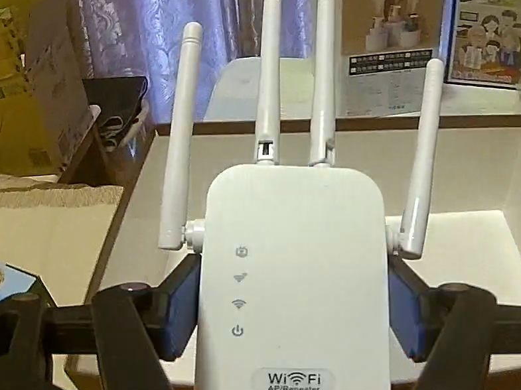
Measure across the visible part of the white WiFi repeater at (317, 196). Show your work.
Actual size ≈ 7.9 cm
Edge pixels: (163, 180), (429, 209)
Apparent size = √((429 - 163)² + (209 - 180)²) = 268 px
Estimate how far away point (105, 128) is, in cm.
145.5
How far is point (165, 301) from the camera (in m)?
0.101
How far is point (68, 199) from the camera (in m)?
0.941
